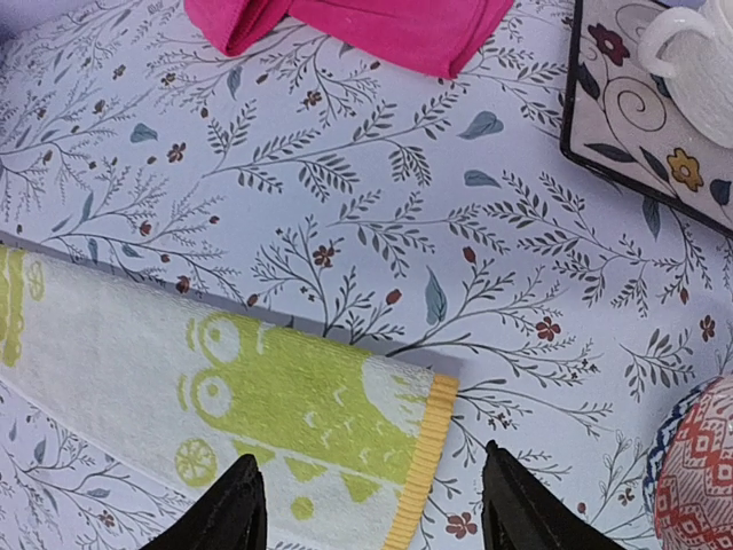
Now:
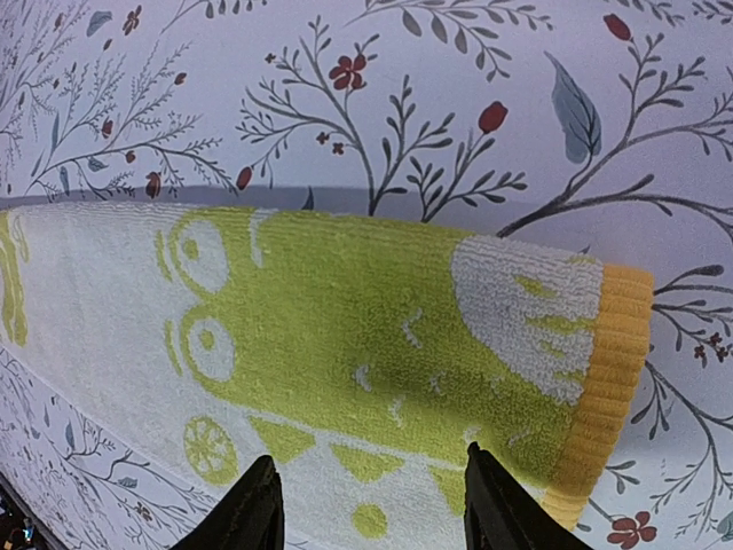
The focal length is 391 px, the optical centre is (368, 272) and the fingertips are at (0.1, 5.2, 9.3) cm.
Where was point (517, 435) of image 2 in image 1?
[388, 454]
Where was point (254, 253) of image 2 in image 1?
[258, 346]
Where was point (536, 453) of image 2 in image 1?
[397, 464]
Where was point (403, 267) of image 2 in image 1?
[339, 365]
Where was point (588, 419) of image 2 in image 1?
[422, 448]
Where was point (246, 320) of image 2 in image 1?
[243, 382]
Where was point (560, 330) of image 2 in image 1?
[410, 401]
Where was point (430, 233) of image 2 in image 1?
[354, 351]
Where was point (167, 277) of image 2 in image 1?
[191, 348]
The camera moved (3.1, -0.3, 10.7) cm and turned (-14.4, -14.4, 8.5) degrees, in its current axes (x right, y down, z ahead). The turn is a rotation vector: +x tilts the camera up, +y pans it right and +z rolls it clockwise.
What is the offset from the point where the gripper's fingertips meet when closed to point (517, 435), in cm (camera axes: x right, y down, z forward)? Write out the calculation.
In image 1: (388, 454)
Lens distortion: too large to triangulate
Depth by eye ≈ 9.6 cm
Right of the camera ≈ 4.1 cm
Down from the camera ≈ 4.5 cm
From the fingertips = (right, down, depth) - fingertips = (4.1, 4.5, 9.6) - (0.1, 5.2, 9.3) = (4.0, -0.7, 0.3) cm
Between the fingers? maybe
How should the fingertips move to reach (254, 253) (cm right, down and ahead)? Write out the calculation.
In image 1: (258, 346)
Lens distortion: small
Corrected for the turn = (258, 346) rotated by (14.4, 14.4, -8.5) degrees = (364, 253)
Disparity in x = 364 - 254 = 110 px
Pixels from centre = 364 - 368 = -4 px
Depth = (focal length · move right - pixels from centre · move ahead) / disparity = (391 · 3.1 - (-4) · 10.7) / 110 = (1212.1 - (-42.8)) / 110 = 1254.9 / 110 = 11.4 cm
Right of the camera = (x - centre x) · depth / focal length = (254 - 368) · 11.4 / 391 = -3.3 cm
Down from the camera = (y - centre y) · depth / focal length = (253 - 272) · 11.4 / 391 = -0.6 cm
From the fingertips = (right, down, depth) - fingertips = (-3.3, -0.6, 11.4) - (0.1, 5.2, 9.3) = (-3.4, -5.8, 2.1) cm
Between the fingers? no
